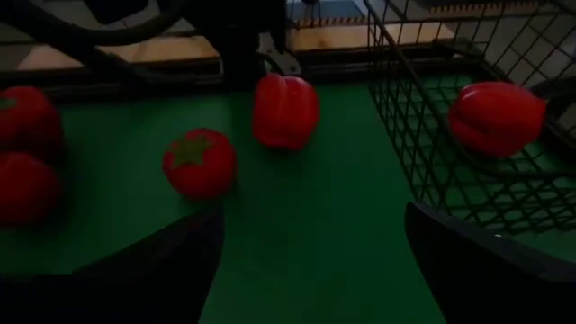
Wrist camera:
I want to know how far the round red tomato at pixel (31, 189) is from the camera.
about 249 millimetres
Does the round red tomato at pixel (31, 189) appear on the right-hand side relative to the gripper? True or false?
false
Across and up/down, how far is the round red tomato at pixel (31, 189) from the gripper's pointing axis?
233 millimetres to the left; 53 millimetres down
